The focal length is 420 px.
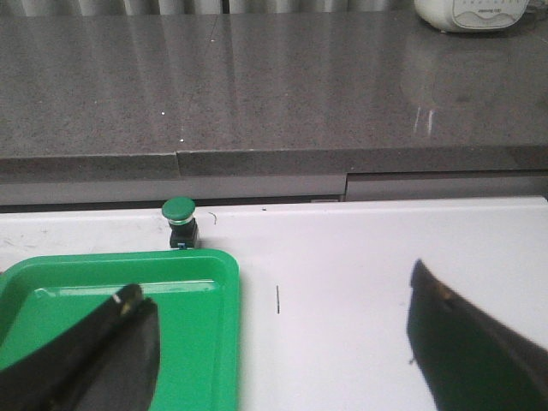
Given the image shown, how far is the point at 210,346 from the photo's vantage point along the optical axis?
425mm

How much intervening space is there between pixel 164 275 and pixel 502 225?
43.7 cm

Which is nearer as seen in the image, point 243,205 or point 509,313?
point 509,313

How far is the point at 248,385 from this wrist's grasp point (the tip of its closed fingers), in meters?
0.313

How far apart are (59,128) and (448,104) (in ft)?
1.851

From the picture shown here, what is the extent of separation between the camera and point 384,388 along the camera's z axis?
39.0 cm

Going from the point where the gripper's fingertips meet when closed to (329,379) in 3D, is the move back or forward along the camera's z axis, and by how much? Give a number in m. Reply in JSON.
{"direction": "forward", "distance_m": 0.281}

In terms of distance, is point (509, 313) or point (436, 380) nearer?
point (436, 380)

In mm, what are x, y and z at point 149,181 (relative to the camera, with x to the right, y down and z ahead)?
(-166, -20, 575)

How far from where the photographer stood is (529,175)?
0.588 metres

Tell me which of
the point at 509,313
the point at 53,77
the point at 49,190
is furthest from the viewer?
the point at 53,77

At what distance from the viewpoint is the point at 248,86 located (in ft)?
2.296

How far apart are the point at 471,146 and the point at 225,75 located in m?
0.417

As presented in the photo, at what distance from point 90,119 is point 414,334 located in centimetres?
60.6

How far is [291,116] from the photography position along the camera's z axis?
0.614 meters

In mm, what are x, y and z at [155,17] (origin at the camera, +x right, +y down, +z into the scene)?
(-278, -427, 1019)

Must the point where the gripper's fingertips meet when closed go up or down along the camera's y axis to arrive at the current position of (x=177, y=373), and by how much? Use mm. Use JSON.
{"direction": "down", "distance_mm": 137}

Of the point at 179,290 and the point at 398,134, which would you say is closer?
the point at 179,290

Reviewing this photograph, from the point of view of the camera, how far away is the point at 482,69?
74.1cm

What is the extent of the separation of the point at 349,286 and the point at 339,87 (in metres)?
0.351

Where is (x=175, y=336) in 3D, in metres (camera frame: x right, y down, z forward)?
(-0.098, 0.144, 0.433)

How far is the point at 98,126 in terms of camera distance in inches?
23.61

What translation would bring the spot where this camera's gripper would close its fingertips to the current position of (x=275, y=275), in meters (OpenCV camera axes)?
(0.002, 0.062, 0.382)

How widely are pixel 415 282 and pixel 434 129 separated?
0.513 meters

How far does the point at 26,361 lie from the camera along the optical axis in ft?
0.253

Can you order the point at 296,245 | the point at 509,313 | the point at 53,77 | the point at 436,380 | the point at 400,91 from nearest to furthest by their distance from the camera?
the point at 436,380 < the point at 509,313 < the point at 296,245 < the point at 400,91 < the point at 53,77

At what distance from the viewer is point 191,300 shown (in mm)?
469
